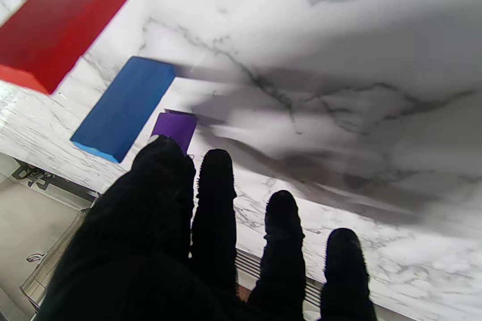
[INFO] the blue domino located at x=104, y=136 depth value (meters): 0.085
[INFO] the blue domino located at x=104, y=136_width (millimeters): 20
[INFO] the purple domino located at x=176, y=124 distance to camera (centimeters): 11.4
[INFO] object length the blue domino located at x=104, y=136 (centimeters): 4.3
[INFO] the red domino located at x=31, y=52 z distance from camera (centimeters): 5.4
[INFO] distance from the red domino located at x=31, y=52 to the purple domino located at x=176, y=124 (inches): 2.6
